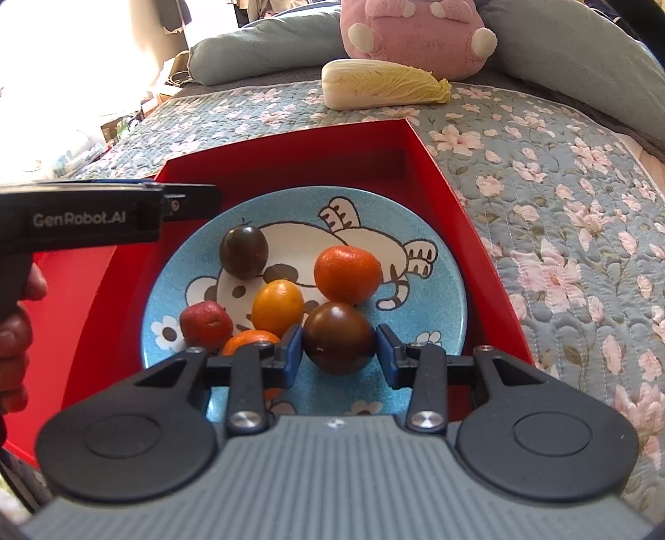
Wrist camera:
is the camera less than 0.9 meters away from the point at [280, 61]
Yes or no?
Yes
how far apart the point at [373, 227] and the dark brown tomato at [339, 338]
0.123 meters
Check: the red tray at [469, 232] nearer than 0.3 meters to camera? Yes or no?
Yes
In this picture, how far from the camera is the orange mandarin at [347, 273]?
0.177 meters
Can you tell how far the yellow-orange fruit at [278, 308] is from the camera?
0.172 meters
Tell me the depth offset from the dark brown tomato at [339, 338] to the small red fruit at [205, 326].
0.050 meters
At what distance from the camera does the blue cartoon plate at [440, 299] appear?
0.172 meters
